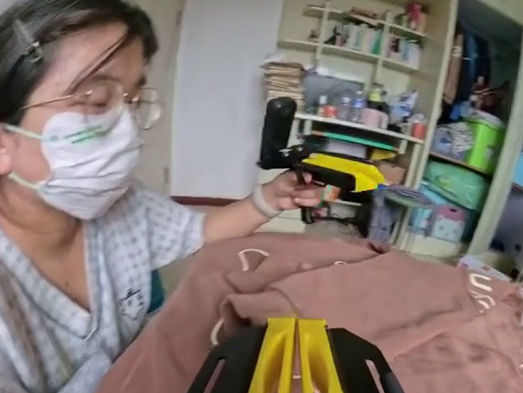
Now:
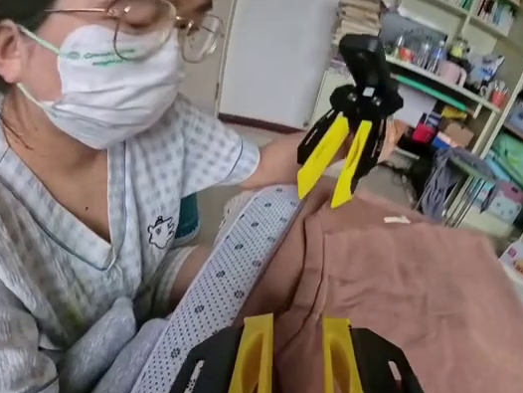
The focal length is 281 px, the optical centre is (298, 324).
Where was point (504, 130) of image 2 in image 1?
[431, 158]
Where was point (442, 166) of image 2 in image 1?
[381, 205]
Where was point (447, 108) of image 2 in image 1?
[376, 152]
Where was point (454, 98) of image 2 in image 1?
[380, 140]
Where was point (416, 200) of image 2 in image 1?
[364, 240]
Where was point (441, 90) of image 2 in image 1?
[367, 135]
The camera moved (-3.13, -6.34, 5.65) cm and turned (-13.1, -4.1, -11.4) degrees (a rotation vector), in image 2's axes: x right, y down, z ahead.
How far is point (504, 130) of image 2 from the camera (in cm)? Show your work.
Match in image 1: (431, 158)
Lens distortion: too large to triangulate
Depth by eye ≈ 148.9 cm
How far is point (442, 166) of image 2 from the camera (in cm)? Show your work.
Match in image 1: (381, 205)
Lens distortion: too large to triangulate
Depth by eye ≈ 147.6 cm
